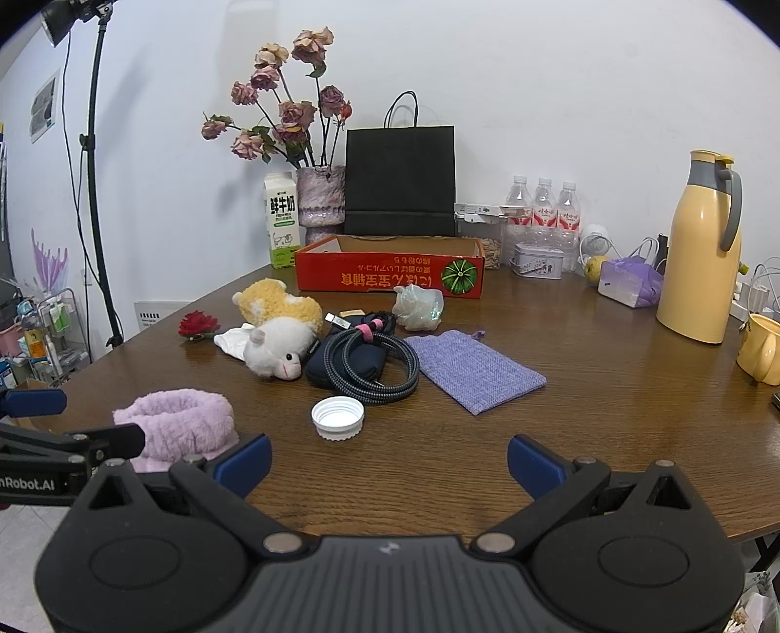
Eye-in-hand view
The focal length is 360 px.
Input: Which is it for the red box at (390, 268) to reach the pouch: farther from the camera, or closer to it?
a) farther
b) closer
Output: b
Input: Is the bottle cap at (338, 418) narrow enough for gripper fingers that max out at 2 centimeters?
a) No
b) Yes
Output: a
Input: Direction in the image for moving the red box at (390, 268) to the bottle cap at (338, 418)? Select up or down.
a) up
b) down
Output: b
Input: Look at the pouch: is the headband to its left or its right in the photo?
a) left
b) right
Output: a
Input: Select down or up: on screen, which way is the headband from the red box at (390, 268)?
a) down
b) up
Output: a
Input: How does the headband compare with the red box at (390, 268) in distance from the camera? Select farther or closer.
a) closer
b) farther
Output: a
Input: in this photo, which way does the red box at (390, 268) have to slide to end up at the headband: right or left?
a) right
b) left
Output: b
